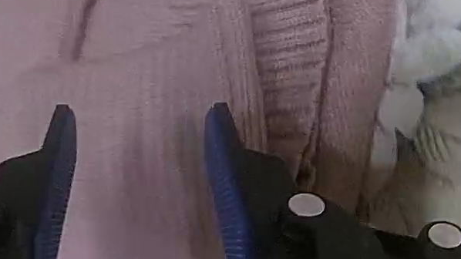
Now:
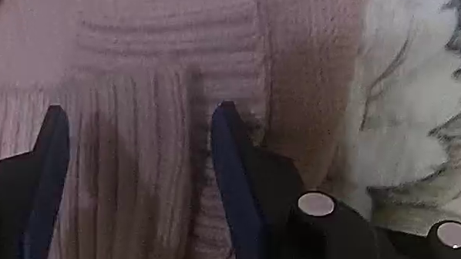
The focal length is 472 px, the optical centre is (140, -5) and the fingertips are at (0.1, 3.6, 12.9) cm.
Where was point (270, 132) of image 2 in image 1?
[332, 47]
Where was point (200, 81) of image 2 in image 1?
[272, 14]
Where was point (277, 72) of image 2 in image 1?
out of view
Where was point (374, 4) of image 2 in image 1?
out of view
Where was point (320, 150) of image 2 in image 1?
[374, 61]
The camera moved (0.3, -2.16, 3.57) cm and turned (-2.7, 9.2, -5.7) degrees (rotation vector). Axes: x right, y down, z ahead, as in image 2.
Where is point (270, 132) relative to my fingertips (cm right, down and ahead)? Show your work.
In image 1: (332, 47)
Lens distortion: large, but it has little effect on this depth
With the camera's turn undone = (332, 47) rotated by (2.7, -9.2, 5.7) degrees = (243, 37)
Parallax in y = 37 - 132 = -95 px
Pixels from centre = 37 - (-5) = 42 px
Depth = (focal length × move down - pixels from centre × move ahead) / parallax = (472 × (-2.16) - 42 × 3.57) / (-95) = (-1019.52 - 149.94) / (-95) = -1169.46 / (-95) = 12.3 cm
Right of the camera ≈ 3.6 cm
Down from the camera ≈ 3.8 cm
Offset = (right, down, depth) - fingertips = (3.6, 3.8, 12.3) - (0.1, 3.6, 12.9) = (3.5, 0.2, -0.6) cm
Between the fingers? maybe
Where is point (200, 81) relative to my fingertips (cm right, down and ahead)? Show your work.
In image 1: (272, 14)
Lens distortion: small
With the camera's turn undone = (272, 14) rotated by (2.7, -9.2, 5.7) degrees = (192, 0)
Parallax in y = 0 - 81 = -81 px
Pixels from centre = 0 - (-5) = 5 px
Depth = (focal length × move down - pixels from centre × move ahead) / parallax = (472 × (-2.16) - 5 × 3.57) / (-81) = (-1019.52 - 17.85) / (-81) = -1037.37 / (-81) = 12.8 cm
Right of the camera = (x - centre x) × depth / focal length = (200 - 140) × 12.8 / 472 = 1.6 cm
Down from the camera = (y - centre y) × depth / focal length = (81 - (-5)) × 12.8 / 472 = 2.3 cm
Offset = (right, down, depth) - fingertips = (1.6, 2.3, 12.8) - (0.1, 3.6, 12.9) = (1.5, -1.3, -0.1) cm
Between the fingers? maybe
